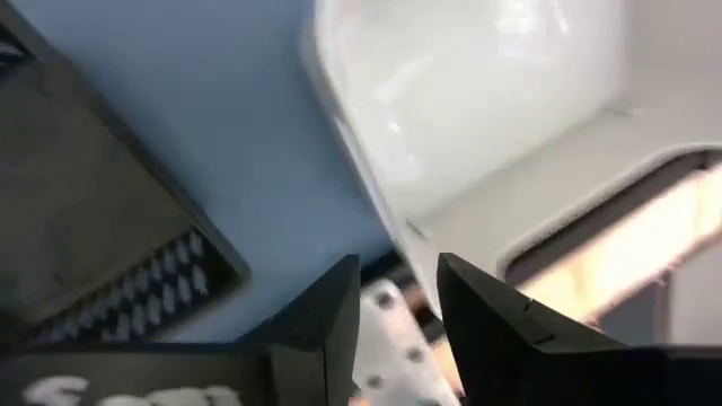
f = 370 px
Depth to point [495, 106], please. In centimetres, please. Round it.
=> 21cm
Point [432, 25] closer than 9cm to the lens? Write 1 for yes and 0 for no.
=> 0
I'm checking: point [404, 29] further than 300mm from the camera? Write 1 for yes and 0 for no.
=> 0
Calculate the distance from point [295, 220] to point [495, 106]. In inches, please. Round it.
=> 5in
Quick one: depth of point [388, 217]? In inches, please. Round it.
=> 8in
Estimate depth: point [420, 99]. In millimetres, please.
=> 189mm
